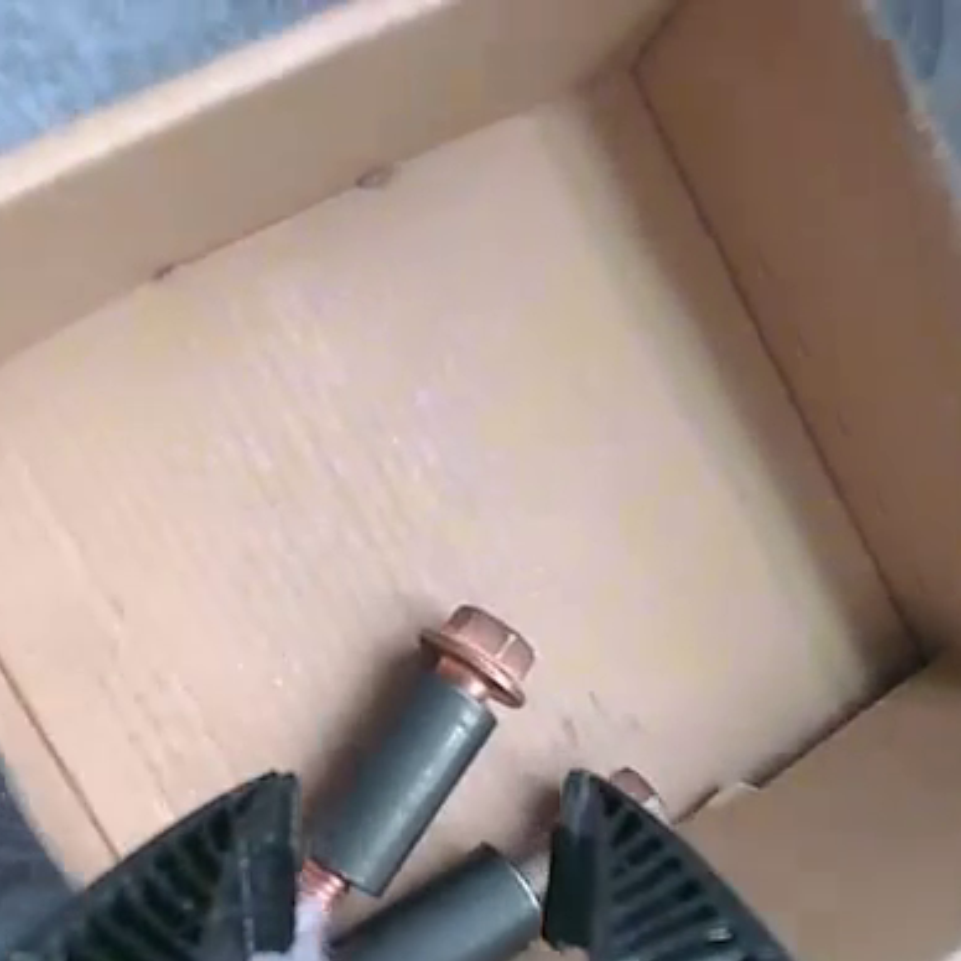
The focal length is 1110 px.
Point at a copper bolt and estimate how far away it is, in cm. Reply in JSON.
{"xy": [479, 655], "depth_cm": 18.2}
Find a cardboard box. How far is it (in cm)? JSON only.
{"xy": [573, 315], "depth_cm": 20.8}
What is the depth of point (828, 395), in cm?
20.7
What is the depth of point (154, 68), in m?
0.193
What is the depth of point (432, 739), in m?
0.180
